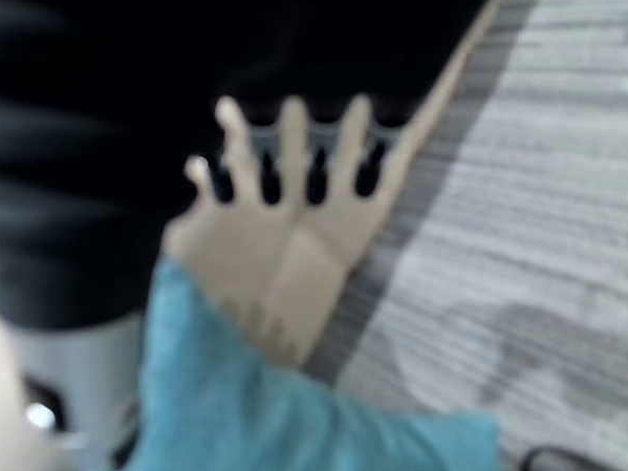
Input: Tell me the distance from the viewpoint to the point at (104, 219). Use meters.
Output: around 0.065 meters
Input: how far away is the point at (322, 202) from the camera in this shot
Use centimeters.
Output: around 15.5 centimeters
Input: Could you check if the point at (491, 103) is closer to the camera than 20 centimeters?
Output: no
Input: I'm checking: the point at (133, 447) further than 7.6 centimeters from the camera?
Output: yes
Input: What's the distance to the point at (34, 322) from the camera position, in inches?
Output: around 3.0 inches
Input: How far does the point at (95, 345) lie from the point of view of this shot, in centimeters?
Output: around 8.2 centimeters
